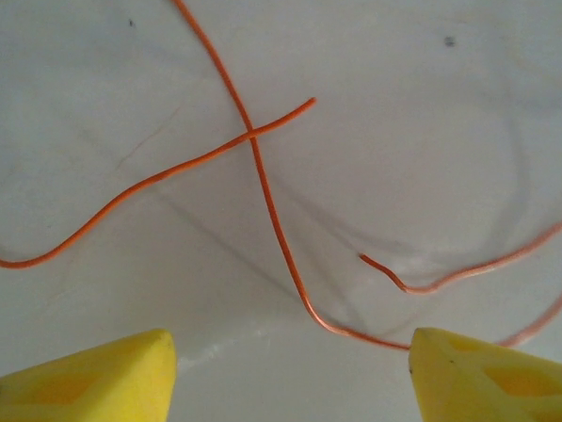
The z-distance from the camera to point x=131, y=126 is 0.105 m.
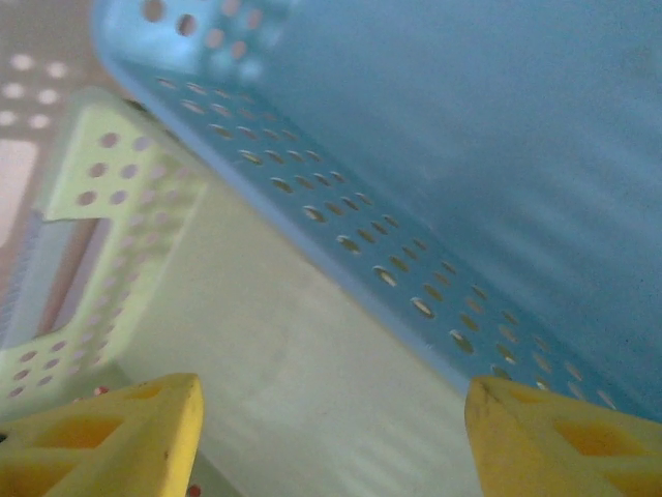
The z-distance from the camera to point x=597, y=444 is 0.071 m.
